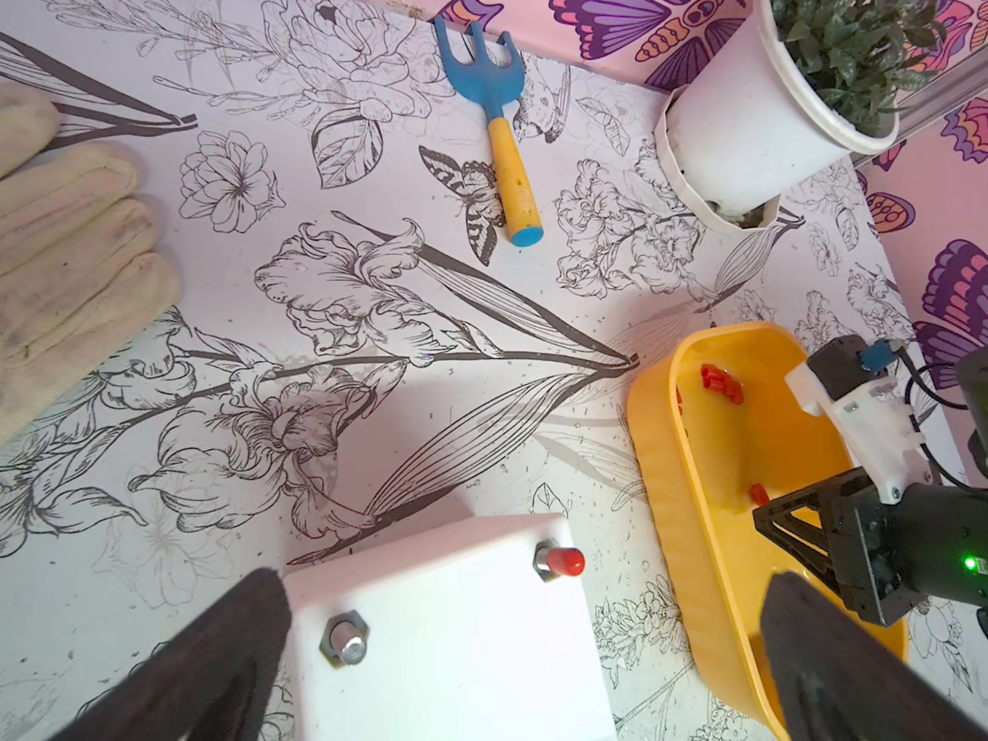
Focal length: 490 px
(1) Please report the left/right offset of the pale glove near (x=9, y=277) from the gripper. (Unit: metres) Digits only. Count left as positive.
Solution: 0.241
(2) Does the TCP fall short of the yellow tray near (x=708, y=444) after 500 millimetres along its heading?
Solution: No
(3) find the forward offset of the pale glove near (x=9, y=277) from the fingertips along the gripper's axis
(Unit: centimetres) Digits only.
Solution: 15.0
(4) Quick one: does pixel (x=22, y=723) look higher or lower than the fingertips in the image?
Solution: Lower
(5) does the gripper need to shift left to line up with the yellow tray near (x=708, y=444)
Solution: No
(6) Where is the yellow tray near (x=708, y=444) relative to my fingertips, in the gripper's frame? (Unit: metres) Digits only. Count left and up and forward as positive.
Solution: [-0.149, -0.177, 0.255]
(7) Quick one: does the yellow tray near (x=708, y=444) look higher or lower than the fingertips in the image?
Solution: Higher
